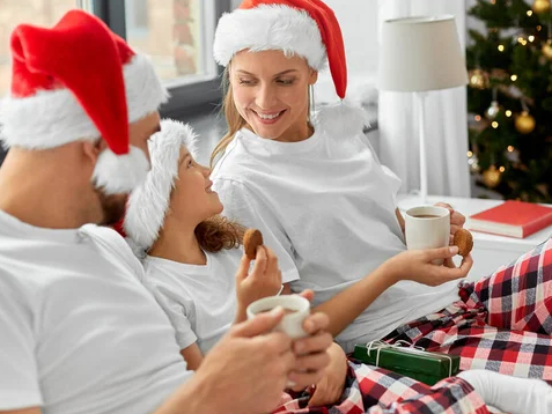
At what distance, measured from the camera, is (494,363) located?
1755 mm

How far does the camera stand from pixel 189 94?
3135 mm

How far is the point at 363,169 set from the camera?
2.03 meters

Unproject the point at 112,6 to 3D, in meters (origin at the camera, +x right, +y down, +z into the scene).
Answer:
(-0.54, -0.66, 2.78)

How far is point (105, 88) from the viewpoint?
112cm

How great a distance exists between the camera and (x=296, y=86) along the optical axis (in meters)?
1.85

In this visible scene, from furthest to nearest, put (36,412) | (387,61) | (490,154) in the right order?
(490,154)
(387,61)
(36,412)

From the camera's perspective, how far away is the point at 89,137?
1138mm

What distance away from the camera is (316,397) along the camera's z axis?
1.55 metres

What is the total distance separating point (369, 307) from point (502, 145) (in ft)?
5.66

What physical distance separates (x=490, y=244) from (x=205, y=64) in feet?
4.69

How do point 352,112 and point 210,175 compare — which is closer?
point 210,175

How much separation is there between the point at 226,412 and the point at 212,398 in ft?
0.10

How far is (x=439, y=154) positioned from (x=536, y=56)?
0.53 m

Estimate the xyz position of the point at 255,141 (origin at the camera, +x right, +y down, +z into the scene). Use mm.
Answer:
(-47, -147, 1900)

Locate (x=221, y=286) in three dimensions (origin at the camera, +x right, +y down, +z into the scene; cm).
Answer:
(-10, 15, 163)

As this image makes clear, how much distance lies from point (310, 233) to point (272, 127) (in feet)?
0.80

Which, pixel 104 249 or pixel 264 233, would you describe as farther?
pixel 264 233

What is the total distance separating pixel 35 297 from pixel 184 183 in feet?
1.72

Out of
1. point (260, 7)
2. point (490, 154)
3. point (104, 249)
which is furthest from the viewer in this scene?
point (490, 154)

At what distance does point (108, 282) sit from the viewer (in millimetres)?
1222

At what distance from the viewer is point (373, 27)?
3454 mm

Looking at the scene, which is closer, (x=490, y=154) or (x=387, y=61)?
(x=387, y=61)
